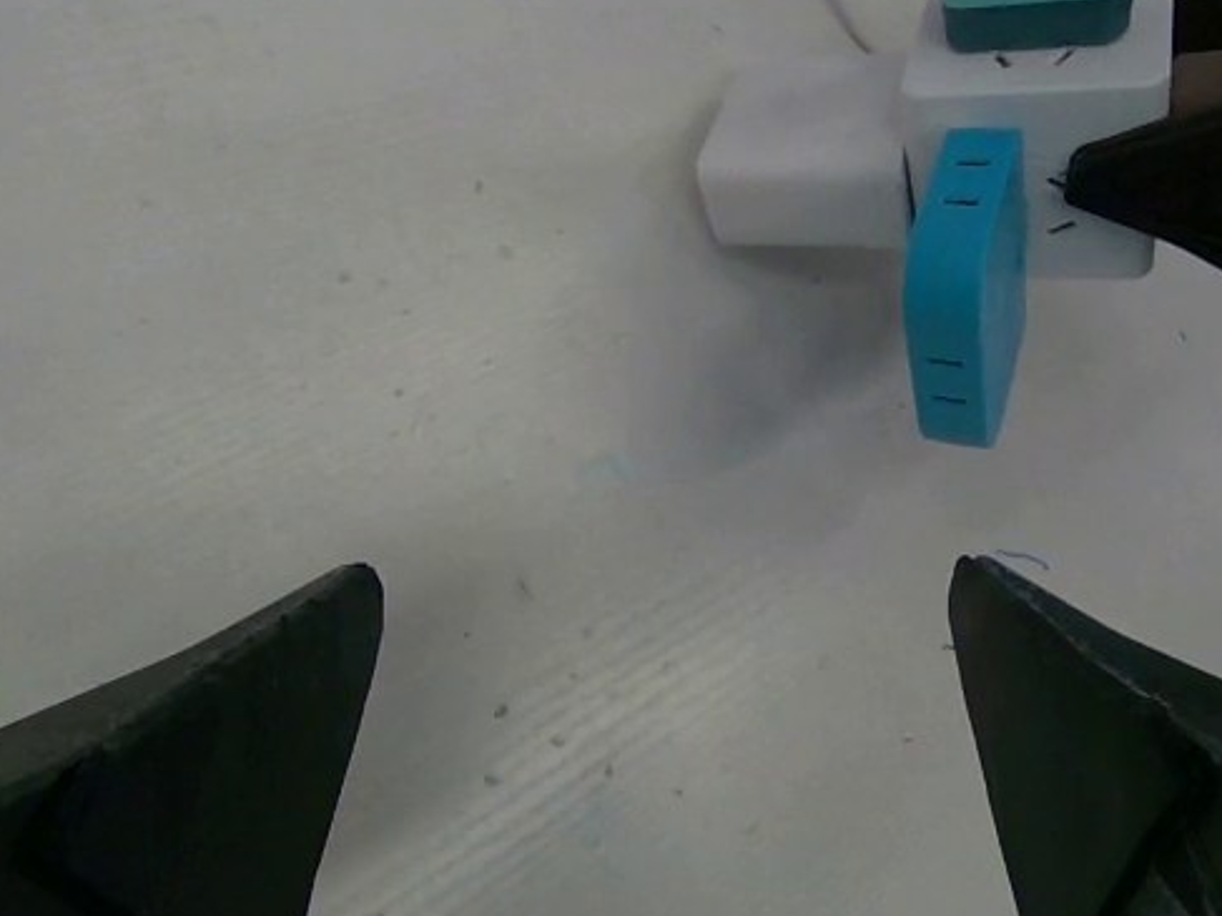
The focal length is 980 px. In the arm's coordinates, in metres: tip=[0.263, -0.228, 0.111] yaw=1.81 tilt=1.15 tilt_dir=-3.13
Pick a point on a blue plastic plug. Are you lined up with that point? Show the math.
Blue plastic plug: at (964, 297)
Spot straight below the gripper: (491, 614)
Gap right in the picture ~ 0.066 m
Gap up in the picture ~ 0.059 m
Picture right, in the arm's axes = (cos(yaw), sin(yaw)) = (cos(1.81), sin(1.81)) = (-0.237, 0.972)
Picture up, in the arm's axes = (-sin(yaw), cos(yaw)) = (-0.972, -0.237)
Move = gap right * picture right + gap up * picture up = 0.066 * (-0.237, 0.972) + 0.059 * (-0.972, -0.237) = (-0.073, 0.050) m
Goal = tip + move = (0.263, -0.228) + (-0.073, 0.050) = (0.190, -0.178) m
Distance to move = sqrt((-0.073)**2 + 0.050**2) = 0.088 m
Lined up (within 0.02 m)? 0.088 >= 0.02, so no
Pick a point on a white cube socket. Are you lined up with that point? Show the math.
White cube socket: at (801, 169)
Spot straight below the gripper: (491, 614)
Gap right in the picture ~ 0.062 m
Gap up in the picture ~ 0.112 m
Picture right, in the arm's axes = (cos(yaw), sin(yaw)) = (cos(1.81), sin(1.81)) = (-0.237, 0.972)
Picture up, in the arm's axes = (-sin(yaw), cos(yaw)) = (-0.972, -0.237)
Move = gap right * picture right + gap up * picture up = 0.062 * (-0.237, 0.972) + 0.112 * (-0.972, -0.237) = (-0.124, 0.034) m
Goal = tip + move = (0.263, -0.228) + (-0.124, 0.034) = (0.139, -0.194) m
Distance to move = sqrt((-0.124)**2 + 0.034**2) = 0.129 m
Lined up (within 0.02 m)? 0.129 >= 0.02, so no
